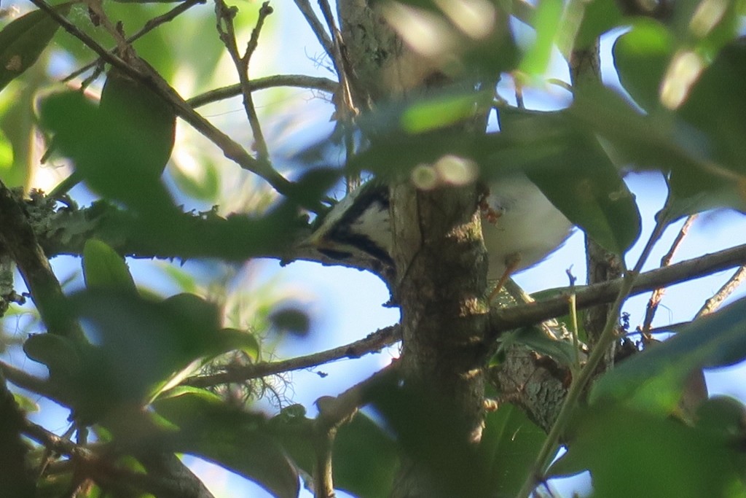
| gripper opening for the bird (cm) | 5 |
